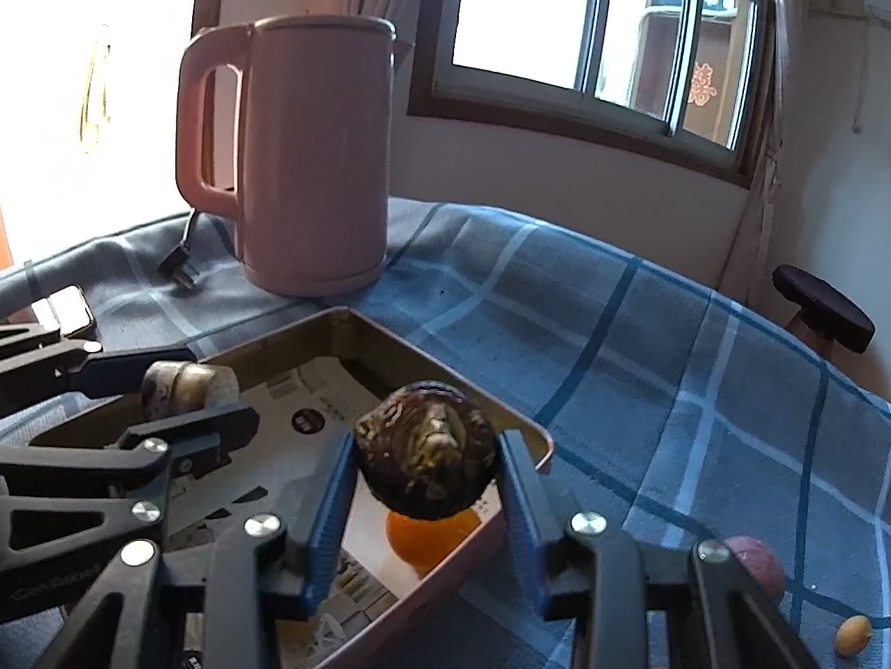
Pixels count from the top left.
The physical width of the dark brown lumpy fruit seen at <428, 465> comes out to 3.7 cm.
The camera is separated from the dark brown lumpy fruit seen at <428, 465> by 10.3 cm.
